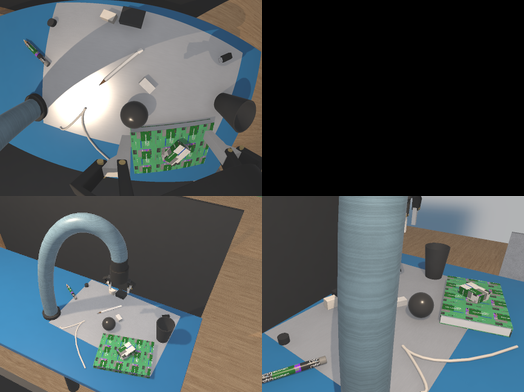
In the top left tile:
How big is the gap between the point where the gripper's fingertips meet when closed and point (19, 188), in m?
0.69

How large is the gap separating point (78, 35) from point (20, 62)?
0.742ft

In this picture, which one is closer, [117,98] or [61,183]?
[117,98]

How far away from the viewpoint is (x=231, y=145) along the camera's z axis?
1.255ft

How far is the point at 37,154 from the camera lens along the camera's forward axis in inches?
16.17

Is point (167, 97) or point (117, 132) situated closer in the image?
point (167, 97)

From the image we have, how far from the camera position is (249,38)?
101.8cm

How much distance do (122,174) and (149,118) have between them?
0.28 m

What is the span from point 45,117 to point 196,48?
1.596 feet

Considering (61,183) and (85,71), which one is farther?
(61,183)

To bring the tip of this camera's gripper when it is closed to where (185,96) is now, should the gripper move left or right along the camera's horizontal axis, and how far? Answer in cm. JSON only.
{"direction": "right", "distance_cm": 10.8}

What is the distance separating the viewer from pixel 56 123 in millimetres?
360

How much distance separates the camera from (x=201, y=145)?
34.5 cm

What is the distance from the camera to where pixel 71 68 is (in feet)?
1.02

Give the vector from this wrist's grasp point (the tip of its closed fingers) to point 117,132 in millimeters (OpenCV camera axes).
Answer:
(-75, 61, 246)

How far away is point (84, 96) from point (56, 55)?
0.14 meters

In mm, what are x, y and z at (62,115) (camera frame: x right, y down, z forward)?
(-204, 53, 351)

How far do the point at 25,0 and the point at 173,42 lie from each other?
49.51 inches

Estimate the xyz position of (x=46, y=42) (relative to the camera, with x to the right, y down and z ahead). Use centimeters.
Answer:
(-23.6, -15.4, 28.8)

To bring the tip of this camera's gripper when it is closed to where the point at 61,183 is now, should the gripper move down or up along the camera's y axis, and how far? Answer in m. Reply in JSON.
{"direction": "down", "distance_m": 0.364}

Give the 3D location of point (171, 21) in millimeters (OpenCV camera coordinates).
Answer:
(100, -188, 272)

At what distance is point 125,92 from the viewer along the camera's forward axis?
328mm

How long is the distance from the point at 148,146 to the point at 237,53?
0.38m

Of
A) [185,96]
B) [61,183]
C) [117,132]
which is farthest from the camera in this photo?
[61,183]

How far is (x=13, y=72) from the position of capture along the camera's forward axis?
0.31 metres

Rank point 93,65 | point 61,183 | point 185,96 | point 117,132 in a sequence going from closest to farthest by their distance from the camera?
1. point 93,65
2. point 185,96
3. point 117,132
4. point 61,183

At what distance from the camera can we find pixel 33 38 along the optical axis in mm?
282
